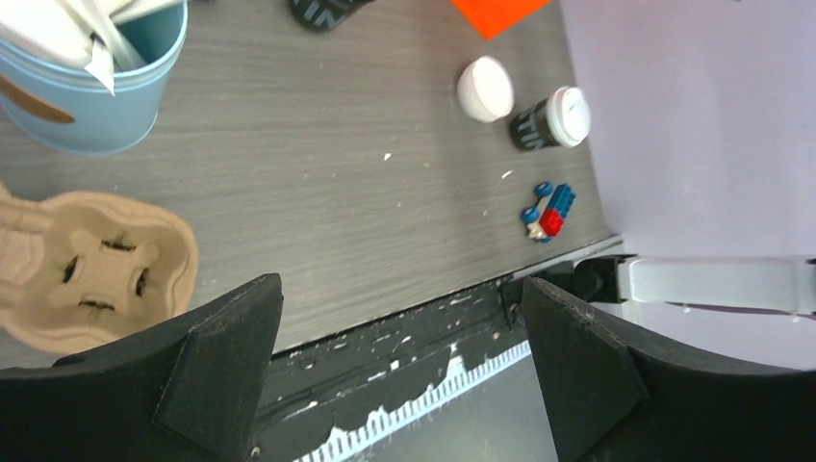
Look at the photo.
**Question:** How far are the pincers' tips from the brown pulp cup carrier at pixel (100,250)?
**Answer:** 10.8 inches

